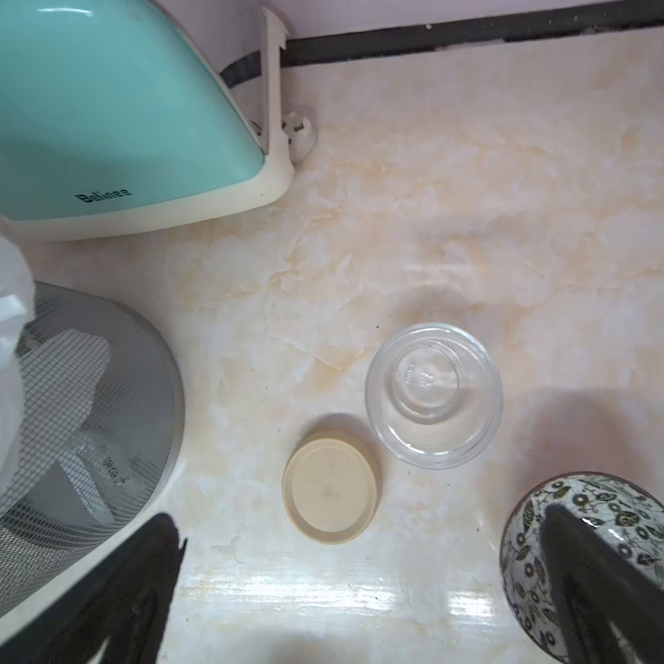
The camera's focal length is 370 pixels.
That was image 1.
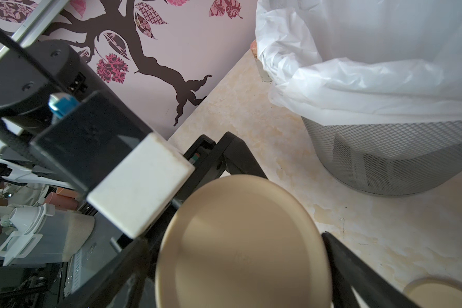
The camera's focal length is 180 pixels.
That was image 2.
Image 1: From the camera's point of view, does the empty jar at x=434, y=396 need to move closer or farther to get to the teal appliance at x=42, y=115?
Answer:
closer
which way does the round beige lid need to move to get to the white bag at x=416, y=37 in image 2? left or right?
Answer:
right
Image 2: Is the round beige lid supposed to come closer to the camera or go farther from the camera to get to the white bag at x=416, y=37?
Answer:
farther
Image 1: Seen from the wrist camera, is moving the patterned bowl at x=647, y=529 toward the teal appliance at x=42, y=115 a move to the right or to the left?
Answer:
left
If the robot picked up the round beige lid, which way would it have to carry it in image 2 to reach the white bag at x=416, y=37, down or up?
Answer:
up
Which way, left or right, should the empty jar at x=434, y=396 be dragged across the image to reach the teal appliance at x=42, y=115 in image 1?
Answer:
left
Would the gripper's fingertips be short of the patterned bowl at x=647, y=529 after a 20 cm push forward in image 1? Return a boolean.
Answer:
false
